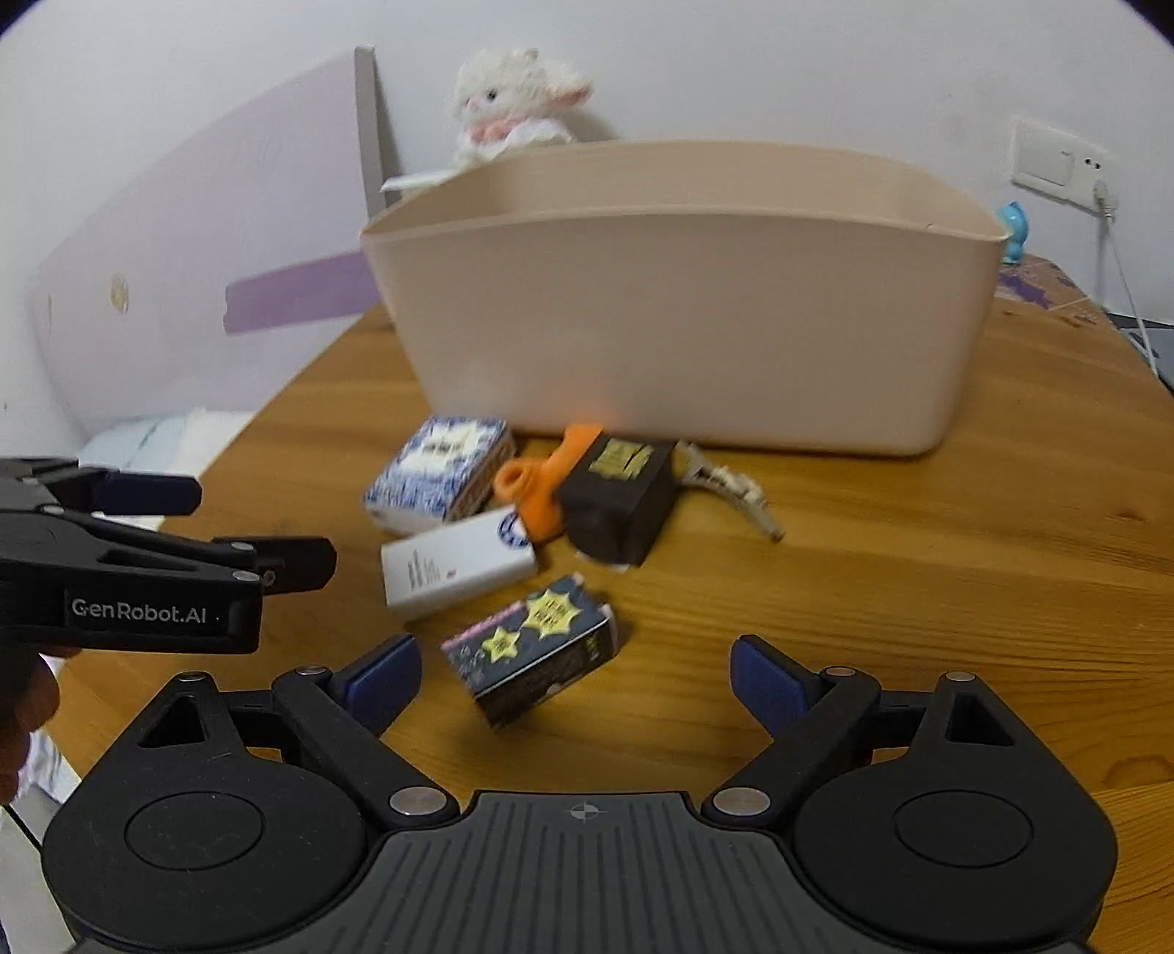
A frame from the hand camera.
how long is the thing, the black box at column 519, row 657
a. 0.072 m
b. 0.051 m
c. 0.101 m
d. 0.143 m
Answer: b
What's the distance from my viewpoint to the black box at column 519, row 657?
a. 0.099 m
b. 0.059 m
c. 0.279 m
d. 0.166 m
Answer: d
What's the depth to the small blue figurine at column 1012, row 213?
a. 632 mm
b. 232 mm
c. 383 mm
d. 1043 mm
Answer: c
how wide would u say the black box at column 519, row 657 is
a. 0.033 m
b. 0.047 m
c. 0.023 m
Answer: a
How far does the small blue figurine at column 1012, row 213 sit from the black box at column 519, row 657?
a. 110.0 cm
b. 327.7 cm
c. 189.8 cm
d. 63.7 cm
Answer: d
